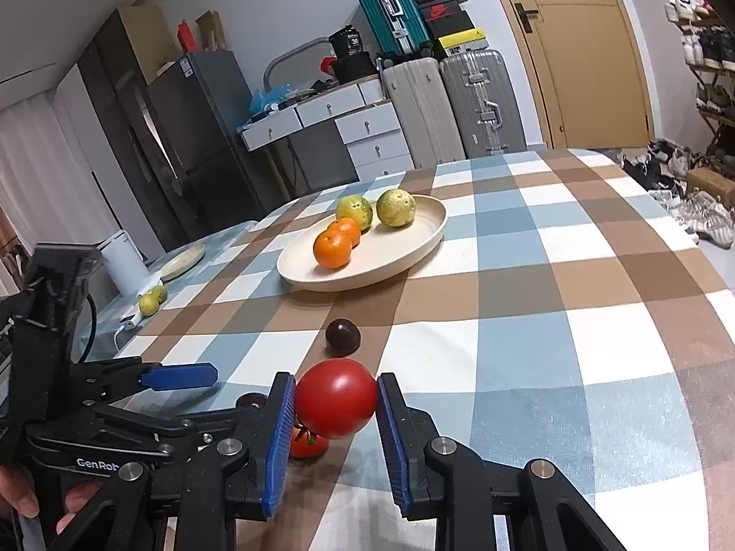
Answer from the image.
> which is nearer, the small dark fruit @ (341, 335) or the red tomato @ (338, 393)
Looks like the red tomato.
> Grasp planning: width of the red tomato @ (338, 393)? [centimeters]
Approximately 3.0 centimeters.
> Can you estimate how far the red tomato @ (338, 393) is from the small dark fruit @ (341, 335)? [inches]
That's roughly 5.0 inches.
